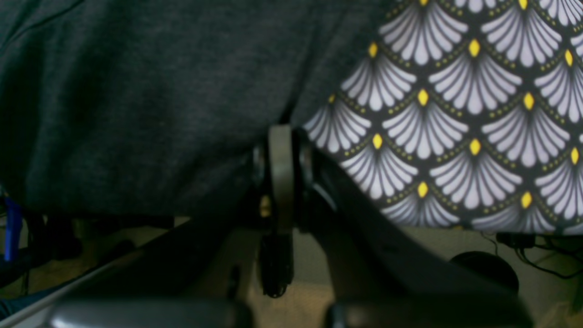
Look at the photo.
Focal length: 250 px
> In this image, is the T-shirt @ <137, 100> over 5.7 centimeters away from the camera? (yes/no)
Yes
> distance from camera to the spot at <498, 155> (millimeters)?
101 millimeters
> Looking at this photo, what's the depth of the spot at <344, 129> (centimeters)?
11.0 centimeters
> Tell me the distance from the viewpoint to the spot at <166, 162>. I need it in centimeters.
12.0 centimeters
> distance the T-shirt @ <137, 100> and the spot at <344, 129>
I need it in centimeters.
9.9 centimeters
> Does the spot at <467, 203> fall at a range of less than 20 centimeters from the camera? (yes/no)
Yes
